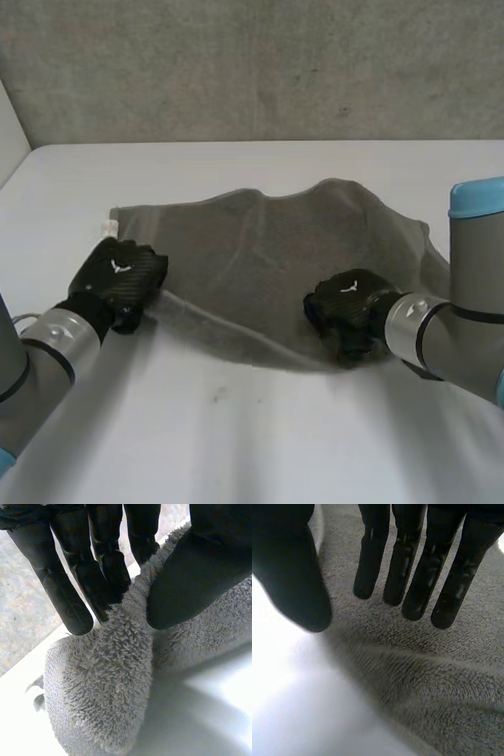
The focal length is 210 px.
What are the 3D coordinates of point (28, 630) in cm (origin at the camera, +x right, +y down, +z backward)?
(-28.9, 0.1, -62.0)

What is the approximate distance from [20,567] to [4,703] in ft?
1.205

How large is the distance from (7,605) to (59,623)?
0.150 metres

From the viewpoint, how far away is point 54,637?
0.604 metres

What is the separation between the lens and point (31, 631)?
0.625 m

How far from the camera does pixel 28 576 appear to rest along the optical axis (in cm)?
60.4

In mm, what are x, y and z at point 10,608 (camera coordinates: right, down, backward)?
(-324, -60, -592)

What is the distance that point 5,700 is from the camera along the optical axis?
45.1cm

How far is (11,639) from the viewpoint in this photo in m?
0.601

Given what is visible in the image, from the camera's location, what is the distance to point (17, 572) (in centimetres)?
59.0

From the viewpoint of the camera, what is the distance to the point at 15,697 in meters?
0.429

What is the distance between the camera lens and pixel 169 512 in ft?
2.687

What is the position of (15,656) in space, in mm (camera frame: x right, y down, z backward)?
(-322, 77, -611)

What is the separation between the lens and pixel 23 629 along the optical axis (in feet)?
2.014
